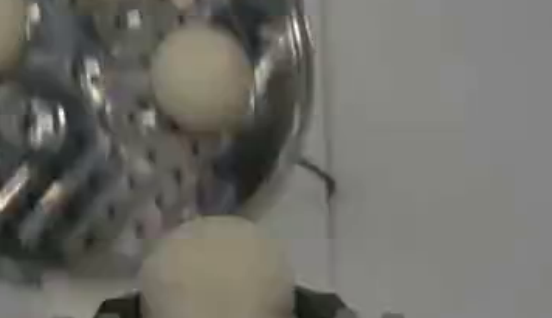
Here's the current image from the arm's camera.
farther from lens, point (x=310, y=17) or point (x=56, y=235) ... Point (x=310, y=17)
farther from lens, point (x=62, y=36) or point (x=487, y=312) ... Point (x=487, y=312)
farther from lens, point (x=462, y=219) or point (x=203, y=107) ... Point (x=462, y=219)
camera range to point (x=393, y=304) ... 19.5 in
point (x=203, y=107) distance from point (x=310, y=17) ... 13.9 in
